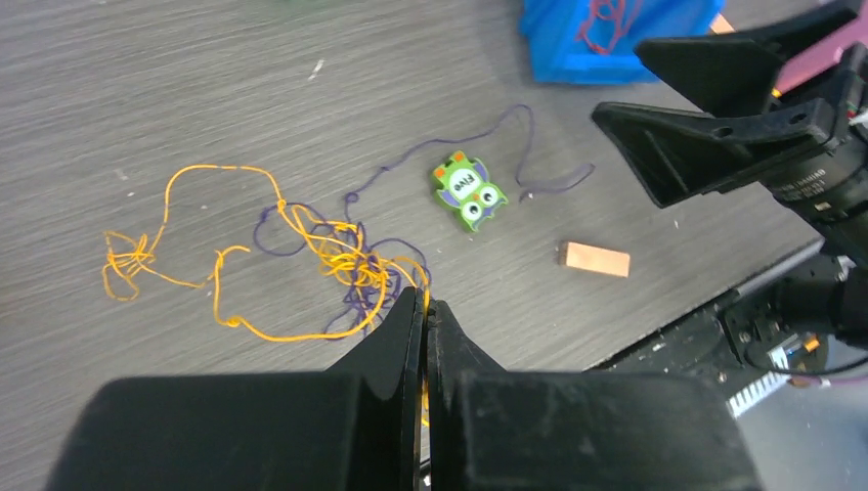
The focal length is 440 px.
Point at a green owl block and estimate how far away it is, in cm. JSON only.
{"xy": [468, 193], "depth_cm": 41.9}
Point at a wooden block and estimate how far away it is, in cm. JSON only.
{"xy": [586, 258], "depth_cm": 45.3}
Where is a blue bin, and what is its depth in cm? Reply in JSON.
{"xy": [565, 61], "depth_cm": 41.4}
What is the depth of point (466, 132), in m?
0.443
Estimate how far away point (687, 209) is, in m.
0.512
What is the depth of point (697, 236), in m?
0.513
